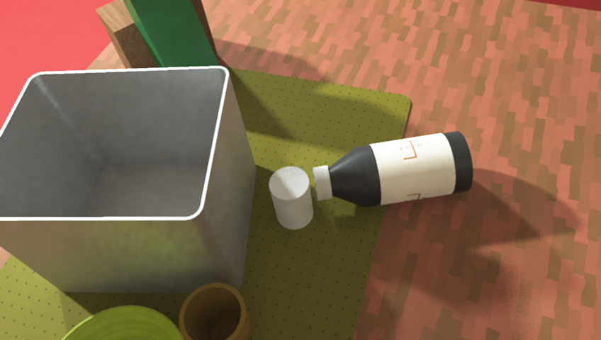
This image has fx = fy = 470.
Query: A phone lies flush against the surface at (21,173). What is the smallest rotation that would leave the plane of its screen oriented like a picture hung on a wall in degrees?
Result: 0°
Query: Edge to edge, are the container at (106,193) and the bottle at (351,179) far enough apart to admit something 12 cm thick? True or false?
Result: false
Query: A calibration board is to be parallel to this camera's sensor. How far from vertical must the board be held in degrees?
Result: 54°
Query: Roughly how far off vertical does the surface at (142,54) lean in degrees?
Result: 0°
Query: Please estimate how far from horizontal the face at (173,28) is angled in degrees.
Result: 70°
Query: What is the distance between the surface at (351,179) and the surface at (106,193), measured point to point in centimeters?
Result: 25 cm
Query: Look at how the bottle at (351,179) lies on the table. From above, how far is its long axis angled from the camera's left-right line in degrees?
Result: 7°
